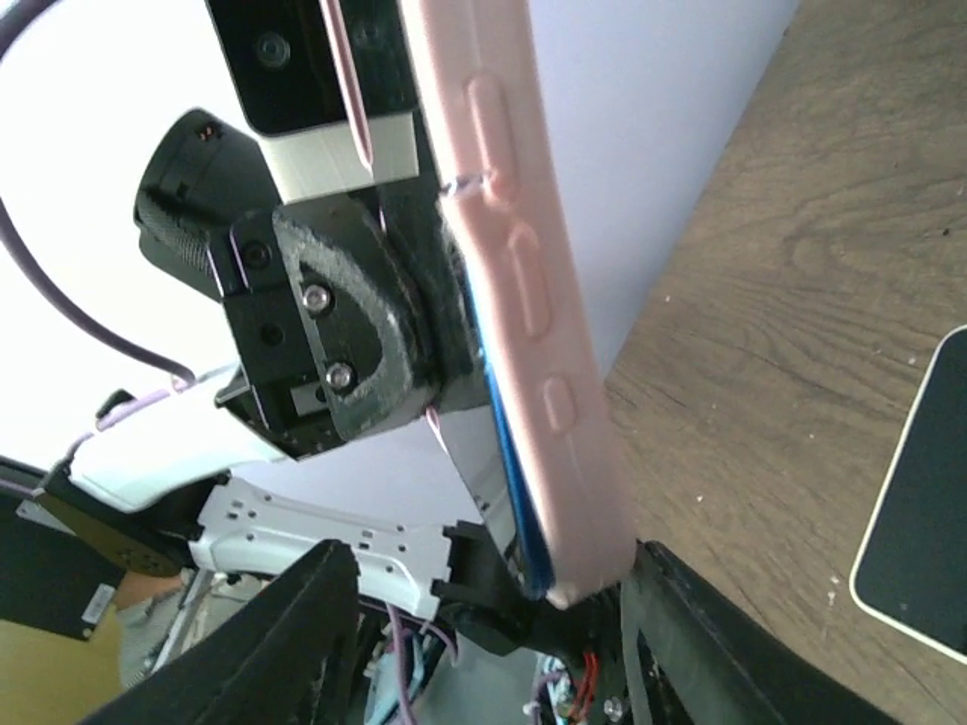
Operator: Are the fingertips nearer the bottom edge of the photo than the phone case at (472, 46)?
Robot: Yes.
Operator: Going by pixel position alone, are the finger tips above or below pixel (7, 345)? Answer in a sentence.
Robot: The finger tips appear below pixel (7, 345) in the frame.
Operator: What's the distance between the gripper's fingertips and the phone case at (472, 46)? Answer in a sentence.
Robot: From the end effector fingertips to the phone case at (472, 46) it is 76 millimetres.
